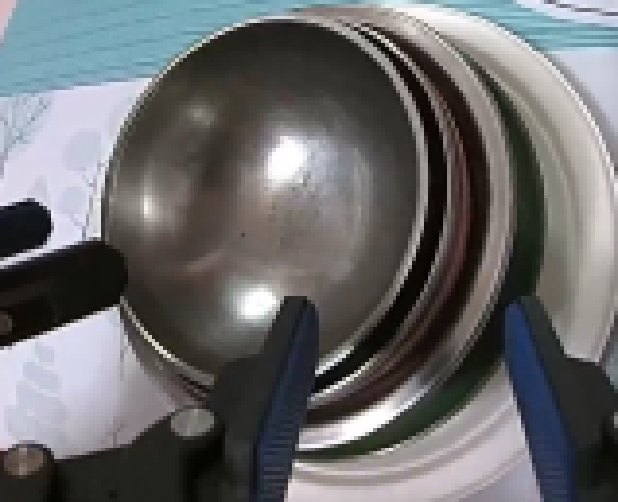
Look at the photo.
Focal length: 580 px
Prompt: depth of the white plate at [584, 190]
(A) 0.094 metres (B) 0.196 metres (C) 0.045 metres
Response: (B) 0.196 metres

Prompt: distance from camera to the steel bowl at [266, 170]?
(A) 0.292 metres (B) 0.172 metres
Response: (B) 0.172 metres

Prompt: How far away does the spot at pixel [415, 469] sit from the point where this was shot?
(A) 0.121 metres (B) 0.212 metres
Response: (B) 0.212 metres

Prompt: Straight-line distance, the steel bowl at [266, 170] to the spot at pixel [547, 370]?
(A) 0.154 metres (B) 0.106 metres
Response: (B) 0.106 metres

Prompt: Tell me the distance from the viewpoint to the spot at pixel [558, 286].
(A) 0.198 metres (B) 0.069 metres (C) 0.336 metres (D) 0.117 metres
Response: (A) 0.198 metres

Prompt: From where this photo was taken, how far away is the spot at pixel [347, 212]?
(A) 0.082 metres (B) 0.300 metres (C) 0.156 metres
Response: (C) 0.156 metres

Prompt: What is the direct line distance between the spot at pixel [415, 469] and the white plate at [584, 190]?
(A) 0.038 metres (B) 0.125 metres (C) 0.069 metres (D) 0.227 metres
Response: (B) 0.125 metres

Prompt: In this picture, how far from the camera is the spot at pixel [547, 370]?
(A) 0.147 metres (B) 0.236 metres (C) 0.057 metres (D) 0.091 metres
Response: (D) 0.091 metres

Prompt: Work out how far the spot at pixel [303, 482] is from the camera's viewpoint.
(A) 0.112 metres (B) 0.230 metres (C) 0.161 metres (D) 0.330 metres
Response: (B) 0.230 metres

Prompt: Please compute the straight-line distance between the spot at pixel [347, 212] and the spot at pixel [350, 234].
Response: 0.006 metres

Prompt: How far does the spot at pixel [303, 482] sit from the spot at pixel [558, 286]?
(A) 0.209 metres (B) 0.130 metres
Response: (B) 0.130 metres

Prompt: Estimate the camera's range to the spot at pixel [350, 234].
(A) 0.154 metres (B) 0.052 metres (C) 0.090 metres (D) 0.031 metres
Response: (A) 0.154 metres

